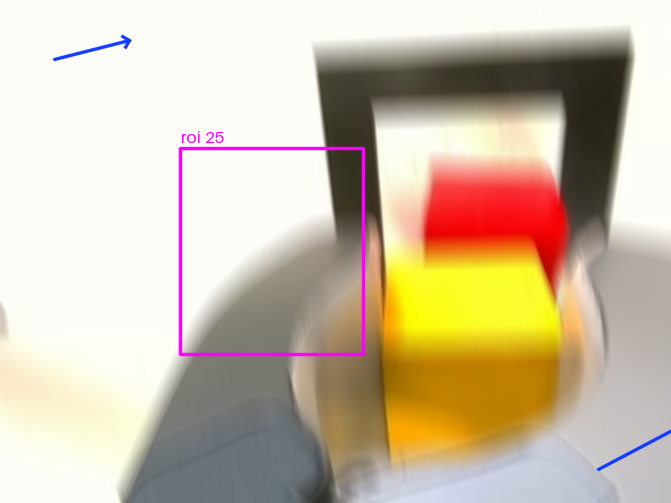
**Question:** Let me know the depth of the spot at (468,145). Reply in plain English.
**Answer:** About 18.0 centimetres from the camera.

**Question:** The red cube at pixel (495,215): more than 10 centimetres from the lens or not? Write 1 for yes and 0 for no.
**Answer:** 1

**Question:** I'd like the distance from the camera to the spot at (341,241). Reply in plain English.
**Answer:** 10.9 centimetres from the camera.

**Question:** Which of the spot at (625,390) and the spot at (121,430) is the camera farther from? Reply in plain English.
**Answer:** The spot at (121,430) is more distant.

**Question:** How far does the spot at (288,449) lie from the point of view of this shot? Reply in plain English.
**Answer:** Roughly 6.8 centimetres from the viewpoint.

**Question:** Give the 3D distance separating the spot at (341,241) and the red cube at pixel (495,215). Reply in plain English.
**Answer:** My estimate is 6.2 centimetres.

